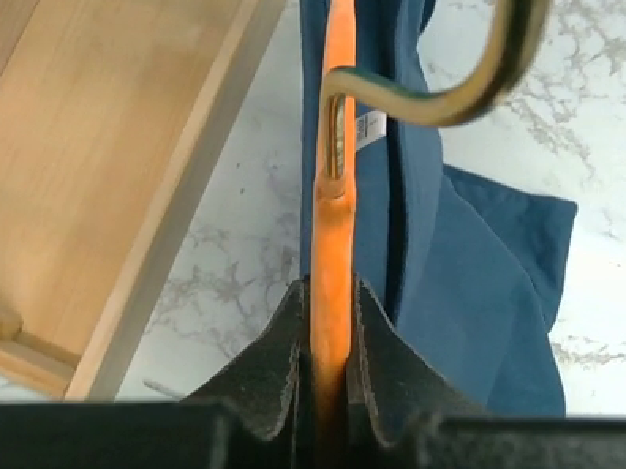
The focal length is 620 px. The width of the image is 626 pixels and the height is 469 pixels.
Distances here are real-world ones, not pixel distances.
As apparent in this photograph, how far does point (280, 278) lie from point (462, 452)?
18.41 inches

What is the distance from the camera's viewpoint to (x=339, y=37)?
0.129m

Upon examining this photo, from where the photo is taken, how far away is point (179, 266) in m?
0.513

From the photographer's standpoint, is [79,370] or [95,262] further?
[95,262]

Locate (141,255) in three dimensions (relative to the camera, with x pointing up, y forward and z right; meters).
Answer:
(-0.015, 0.464, -0.126)

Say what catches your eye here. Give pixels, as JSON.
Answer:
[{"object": "white label", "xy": [370, 127]}]

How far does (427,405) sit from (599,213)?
17.66 inches

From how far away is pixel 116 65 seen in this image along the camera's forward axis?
550mm

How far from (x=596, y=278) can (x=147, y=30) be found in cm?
43.2

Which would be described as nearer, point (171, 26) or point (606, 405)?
point (606, 405)

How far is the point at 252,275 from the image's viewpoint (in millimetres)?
503

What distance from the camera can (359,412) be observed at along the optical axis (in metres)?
0.077

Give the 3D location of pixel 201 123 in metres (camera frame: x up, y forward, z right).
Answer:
(0.085, 0.476, -0.085)

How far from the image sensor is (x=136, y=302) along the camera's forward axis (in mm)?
476

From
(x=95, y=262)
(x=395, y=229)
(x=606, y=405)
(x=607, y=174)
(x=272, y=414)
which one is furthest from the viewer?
(x=95, y=262)

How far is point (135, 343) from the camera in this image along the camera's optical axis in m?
0.499

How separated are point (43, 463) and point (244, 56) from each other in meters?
0.495

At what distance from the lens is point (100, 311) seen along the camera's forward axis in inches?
20.09
